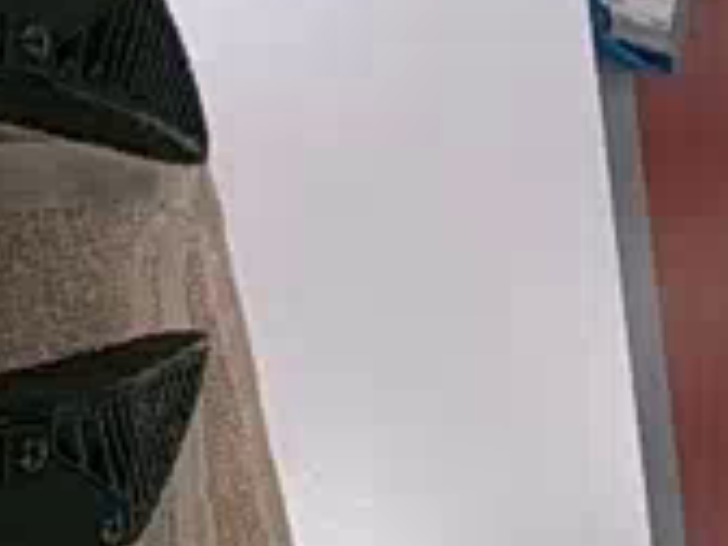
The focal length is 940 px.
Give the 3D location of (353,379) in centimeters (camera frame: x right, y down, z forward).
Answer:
(-0.2, 3.2, 29.3)

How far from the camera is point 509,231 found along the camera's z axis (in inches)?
13.50

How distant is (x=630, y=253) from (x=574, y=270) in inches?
68.21

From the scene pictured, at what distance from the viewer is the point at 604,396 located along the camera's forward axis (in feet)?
1.24

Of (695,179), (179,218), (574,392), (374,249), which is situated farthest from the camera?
(695,179)

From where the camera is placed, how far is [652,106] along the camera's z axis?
211.5 centimetres

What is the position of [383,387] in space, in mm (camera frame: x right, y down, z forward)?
(7, 36, 301)

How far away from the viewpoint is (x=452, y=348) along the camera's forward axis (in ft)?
1.06

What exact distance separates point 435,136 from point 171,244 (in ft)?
0.35

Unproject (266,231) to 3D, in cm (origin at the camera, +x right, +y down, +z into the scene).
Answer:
(-2.6, -1.2, 27.4)

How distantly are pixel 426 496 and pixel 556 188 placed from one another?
12.9 centimetres

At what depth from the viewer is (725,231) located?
2.40 m

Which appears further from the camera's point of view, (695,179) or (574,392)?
(695,179)

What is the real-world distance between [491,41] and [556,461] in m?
0.16

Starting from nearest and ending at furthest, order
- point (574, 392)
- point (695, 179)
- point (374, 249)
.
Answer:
1. point (374, 249)
2. point (574, 392)
3. point (695, 179)

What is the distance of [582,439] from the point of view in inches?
14.49

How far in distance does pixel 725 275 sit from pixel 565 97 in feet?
7.25

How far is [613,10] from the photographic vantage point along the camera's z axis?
1786 mm

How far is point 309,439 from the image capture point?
282 millimetres

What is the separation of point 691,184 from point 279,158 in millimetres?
2145

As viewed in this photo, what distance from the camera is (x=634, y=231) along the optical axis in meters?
2.03

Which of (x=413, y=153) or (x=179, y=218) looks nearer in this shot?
(x=179, y=218)

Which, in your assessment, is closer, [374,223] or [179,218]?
[179,218]
